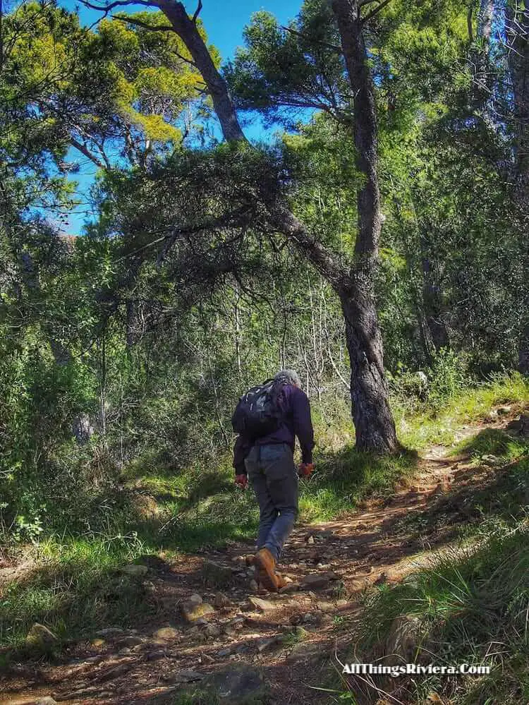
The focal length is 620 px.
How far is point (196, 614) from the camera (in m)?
4.512
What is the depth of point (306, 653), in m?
3.277
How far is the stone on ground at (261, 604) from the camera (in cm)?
443.8
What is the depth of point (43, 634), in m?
4.016
